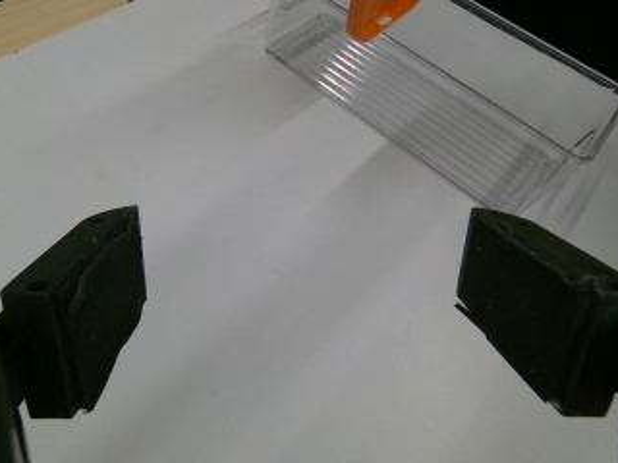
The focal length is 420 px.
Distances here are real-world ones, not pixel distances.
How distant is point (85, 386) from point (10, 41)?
0.40 metres

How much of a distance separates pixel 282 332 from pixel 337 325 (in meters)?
0.03

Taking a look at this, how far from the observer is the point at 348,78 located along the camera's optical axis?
0.37 meters

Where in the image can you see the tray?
(485,107)

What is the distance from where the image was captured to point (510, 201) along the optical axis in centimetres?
33.3

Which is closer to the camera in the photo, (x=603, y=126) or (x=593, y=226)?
(x=603, y=126)

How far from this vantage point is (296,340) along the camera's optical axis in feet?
0.80

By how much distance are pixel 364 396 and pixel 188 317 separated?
0.11 metres

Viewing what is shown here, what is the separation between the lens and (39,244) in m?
0.24

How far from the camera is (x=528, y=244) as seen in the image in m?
0.08

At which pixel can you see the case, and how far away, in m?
(437, 107), 0.374 m

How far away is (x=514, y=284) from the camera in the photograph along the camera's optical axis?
0.08 m

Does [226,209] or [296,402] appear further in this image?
[226,209]

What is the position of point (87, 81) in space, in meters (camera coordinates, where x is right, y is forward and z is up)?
(-0.172, 0.311, 0.116)

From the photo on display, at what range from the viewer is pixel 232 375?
8.85 inches

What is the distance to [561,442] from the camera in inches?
9.64

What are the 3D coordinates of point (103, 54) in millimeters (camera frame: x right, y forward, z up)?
(-169, 330, 145)

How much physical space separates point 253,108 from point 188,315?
0.576 ft

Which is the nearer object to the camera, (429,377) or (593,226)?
(429,377)
